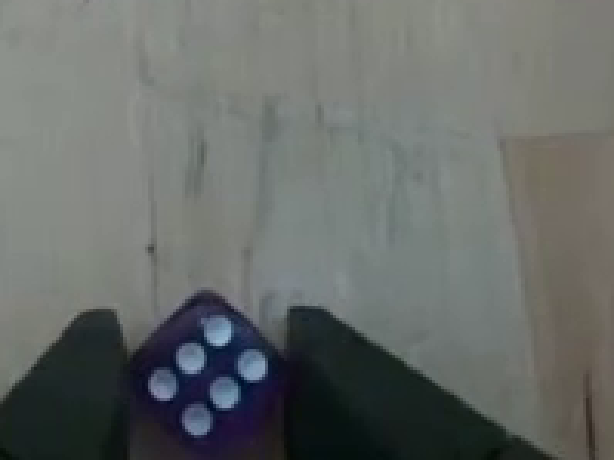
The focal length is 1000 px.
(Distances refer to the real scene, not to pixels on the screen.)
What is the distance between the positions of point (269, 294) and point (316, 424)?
0.026m

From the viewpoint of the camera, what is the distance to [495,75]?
12.4cm

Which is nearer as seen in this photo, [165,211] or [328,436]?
[328,436]

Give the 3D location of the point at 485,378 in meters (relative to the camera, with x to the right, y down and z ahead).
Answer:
(0.019, 0.016, 0.117)

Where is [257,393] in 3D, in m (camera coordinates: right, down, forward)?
(-0.005, 0.016, 0.103)

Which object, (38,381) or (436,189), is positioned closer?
(38,381)

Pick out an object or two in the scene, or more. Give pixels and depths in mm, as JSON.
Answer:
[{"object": "small purple die", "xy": [202, 378], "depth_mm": 102}]

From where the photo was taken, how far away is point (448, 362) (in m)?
0.116

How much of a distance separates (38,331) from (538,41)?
6.9cm

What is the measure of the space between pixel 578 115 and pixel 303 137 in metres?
0.033

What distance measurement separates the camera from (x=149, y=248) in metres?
0.112

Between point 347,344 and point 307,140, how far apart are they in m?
0.029

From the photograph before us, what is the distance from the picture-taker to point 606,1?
5.06 inches

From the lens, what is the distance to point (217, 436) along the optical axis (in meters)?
0.102

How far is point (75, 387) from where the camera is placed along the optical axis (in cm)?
8.3

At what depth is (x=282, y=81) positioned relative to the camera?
0.391ft

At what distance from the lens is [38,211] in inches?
4.37
